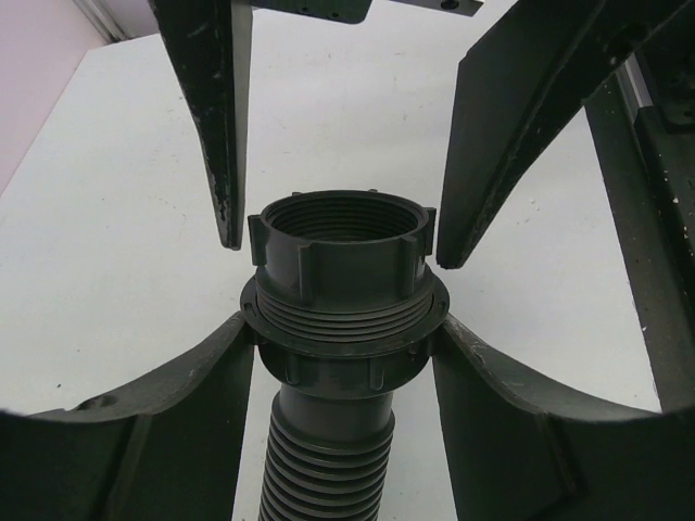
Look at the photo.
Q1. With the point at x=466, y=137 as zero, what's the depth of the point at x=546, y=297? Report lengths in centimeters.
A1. 17.6 cm

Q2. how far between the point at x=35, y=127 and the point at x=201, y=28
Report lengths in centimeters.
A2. 67.6 cm

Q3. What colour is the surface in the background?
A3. The surface in the background is white with a few dark specks.

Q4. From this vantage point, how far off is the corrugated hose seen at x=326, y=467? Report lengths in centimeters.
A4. 13.5 cm

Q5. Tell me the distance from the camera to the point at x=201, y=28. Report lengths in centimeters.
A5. 9.3 cm

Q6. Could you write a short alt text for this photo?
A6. A gripper holds a dark grey threaded fitting on a ribbed hose, with two dark pointed fingers reaching down from above.

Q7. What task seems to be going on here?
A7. Gripping or handling a hose fitting

